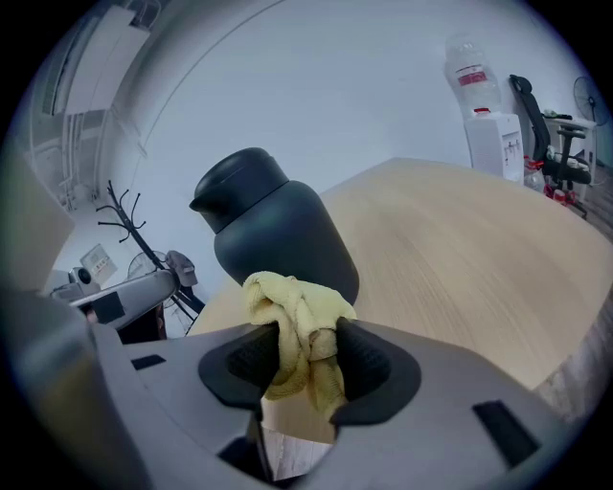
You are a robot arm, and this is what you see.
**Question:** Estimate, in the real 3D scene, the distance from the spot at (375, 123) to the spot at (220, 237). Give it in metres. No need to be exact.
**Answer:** 1.04 m

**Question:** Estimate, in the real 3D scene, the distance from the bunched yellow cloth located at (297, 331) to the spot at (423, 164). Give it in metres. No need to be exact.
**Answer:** 0.69 m

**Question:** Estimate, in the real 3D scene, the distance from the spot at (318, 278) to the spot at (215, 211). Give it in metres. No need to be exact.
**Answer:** 0.11 m

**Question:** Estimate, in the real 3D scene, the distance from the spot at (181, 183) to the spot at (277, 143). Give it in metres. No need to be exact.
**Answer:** 0.97 m

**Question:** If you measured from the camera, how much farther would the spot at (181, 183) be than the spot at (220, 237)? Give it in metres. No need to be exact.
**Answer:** 0.89 m

